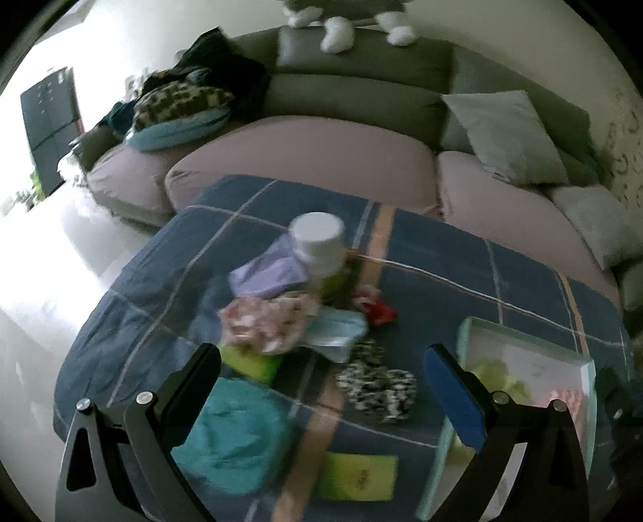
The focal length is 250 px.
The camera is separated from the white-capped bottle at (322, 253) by 0.232m.
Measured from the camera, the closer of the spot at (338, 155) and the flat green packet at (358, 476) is the flat green packet at (358, 476).
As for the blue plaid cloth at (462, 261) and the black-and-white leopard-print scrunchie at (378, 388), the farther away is the blue plaid cloth.
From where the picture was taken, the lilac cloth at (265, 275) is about 0.261m away.
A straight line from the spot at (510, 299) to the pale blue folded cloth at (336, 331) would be 0.280m long.
